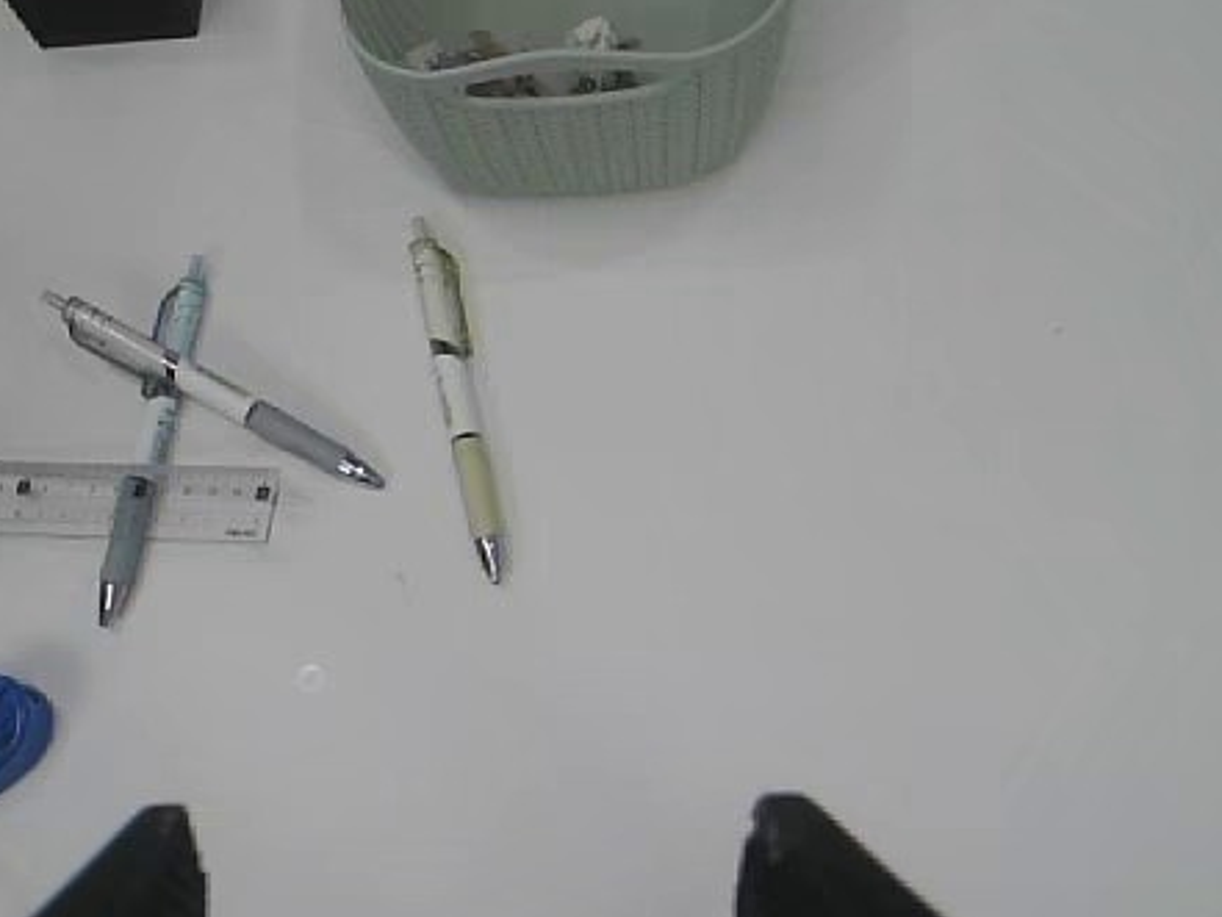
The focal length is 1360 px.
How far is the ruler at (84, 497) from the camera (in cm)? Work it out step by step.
True size ≈ 2.8 cm
Opposite edges: (83, 536), (85, 464)
Apparent size = √((85 − 83)² + (536 − 464)²) = 72 px
Depth = focal length × true size ÷ apparent size = 1360 × 2.8 ÷ 72 = 52.9 cm
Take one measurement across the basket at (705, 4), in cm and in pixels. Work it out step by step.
True size ≈ 13.3 cm
Opposite edges: (367, 69), (774, 69)
Apparent size = 774 − 367 = 407 px
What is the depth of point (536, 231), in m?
0.516
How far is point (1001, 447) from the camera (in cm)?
45.7
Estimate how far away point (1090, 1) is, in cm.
50.1
